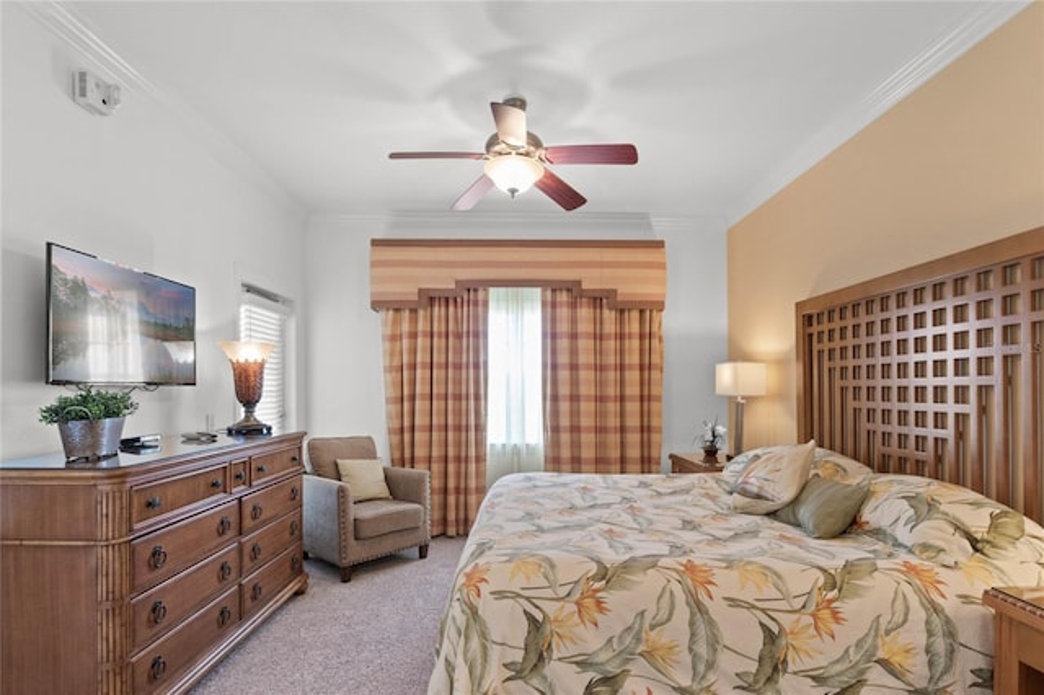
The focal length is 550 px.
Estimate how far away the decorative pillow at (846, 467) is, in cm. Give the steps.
Endpoints: (813, 461), (873, 472)
True size ≈ 30.1 cm
Apparent size = sqrt((873 - 813)^2 + (472 - 461)^2) = 61 px
Distance from the camera = focal length * true size / apparent size = 550 * 30.1 / 61 = 271.4 cm
